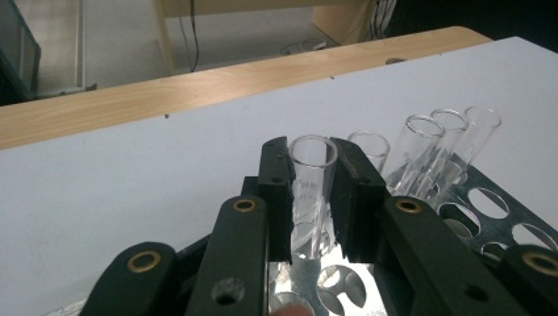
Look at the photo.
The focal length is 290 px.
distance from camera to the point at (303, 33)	2.093 m
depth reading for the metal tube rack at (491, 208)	0.141 m
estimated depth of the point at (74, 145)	0.249 m
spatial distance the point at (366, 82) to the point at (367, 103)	0.046 m
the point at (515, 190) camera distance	0.252 m
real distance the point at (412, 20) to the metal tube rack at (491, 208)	1.418 m
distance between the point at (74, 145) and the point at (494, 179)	0.378 m
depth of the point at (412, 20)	1.293 m
